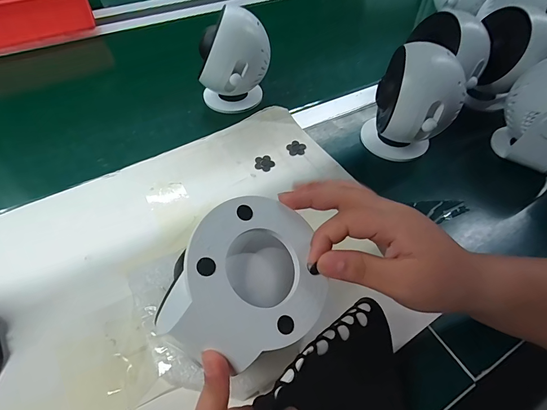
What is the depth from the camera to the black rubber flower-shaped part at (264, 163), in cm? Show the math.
Edges: (254, 164), (275, 164)
True size across the line of sight: about 2.7 cm
Apparent size = 275 - 254 = 21 px
Focal length: about 330 px
Depth = focal length * true size / apparent size = 330 * 2.7 / 21 = 42.4 cm
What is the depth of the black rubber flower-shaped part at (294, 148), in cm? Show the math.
Edges: (285, 148), (306, 148)
True size across the line of sight: about 2.8 cm
Apparent size = 306 - 285 = 21 px
Depth = focal length * true size / apparent size = 330 * 2.8 / 21 = 44.0 cm
